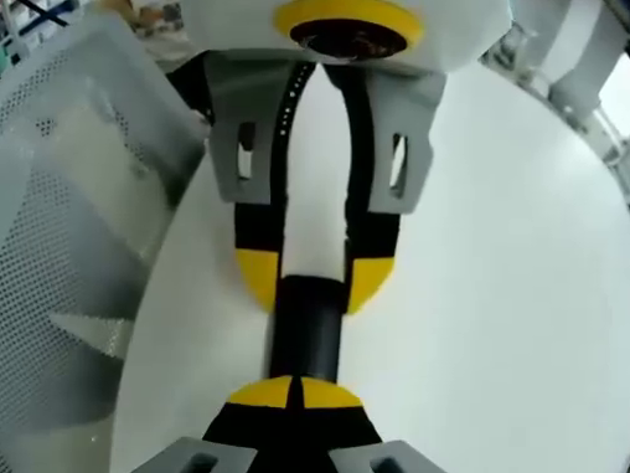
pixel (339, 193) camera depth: 0.20 metres
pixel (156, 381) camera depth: 0.12 metres
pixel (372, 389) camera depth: 0.14 metres
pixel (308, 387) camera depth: 0.09 metres
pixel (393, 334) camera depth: 0.15 metres
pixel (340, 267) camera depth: 0.17 metres
